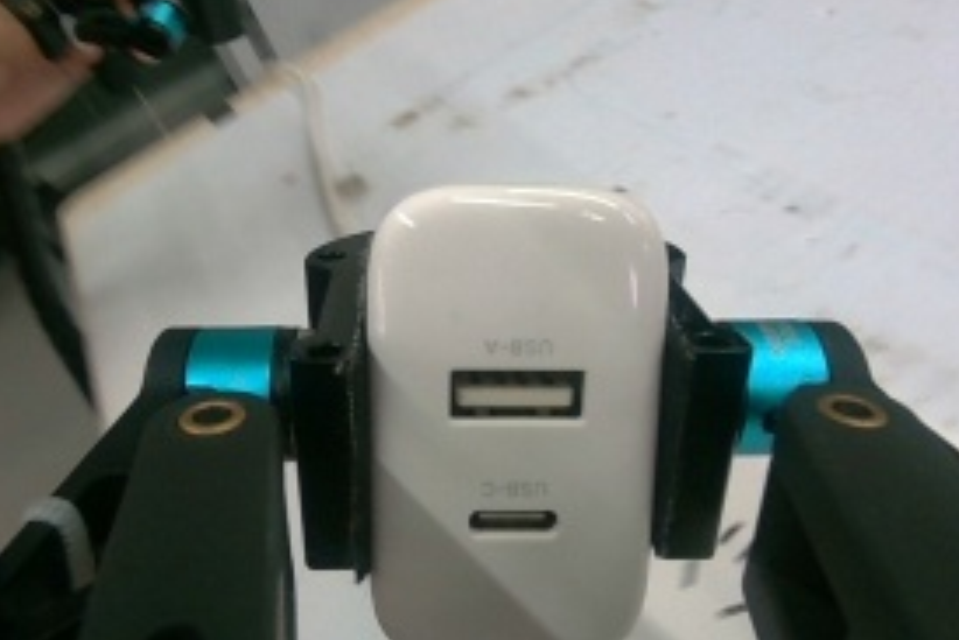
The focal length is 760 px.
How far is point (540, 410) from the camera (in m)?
0.090
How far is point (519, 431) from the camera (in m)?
0.090
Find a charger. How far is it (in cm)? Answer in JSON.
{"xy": [516, 424], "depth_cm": 9.0}
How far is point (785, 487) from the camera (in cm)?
7.5
